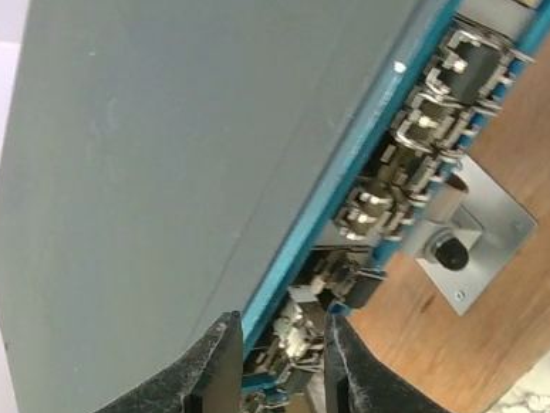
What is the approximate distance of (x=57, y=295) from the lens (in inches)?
11.92

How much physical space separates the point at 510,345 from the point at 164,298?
0.307 m

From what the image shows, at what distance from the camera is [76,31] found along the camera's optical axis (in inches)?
11.42

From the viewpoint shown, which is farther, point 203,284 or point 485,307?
point 485,307

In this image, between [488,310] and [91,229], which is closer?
[91,229]

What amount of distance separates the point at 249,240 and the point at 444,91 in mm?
67

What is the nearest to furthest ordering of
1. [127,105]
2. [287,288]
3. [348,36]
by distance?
[348,36], [287,288], [127,105]

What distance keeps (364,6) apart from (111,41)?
0.510 ft

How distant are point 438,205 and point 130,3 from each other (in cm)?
24.2

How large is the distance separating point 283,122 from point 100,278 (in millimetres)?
143

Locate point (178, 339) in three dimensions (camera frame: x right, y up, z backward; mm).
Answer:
(-33, -46, -191)

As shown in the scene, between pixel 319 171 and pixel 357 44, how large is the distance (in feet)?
0.099

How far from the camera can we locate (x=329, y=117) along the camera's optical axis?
13.4 cm

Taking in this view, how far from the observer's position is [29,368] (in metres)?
0.344

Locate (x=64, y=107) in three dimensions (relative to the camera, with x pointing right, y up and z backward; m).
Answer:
(-0.110, 0.052, -0.302)

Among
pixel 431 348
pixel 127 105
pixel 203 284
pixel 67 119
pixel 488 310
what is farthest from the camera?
pixel 431 348

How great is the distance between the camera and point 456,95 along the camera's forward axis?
0.391 ft

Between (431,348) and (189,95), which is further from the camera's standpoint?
(431,348)

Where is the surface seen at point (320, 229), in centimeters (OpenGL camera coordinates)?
(1.2, -0.6, -14.3)

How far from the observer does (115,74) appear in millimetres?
246

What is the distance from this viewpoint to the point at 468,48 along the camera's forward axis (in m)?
0.117

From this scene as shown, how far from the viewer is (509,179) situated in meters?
0.417

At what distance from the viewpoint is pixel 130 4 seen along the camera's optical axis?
23.6cm
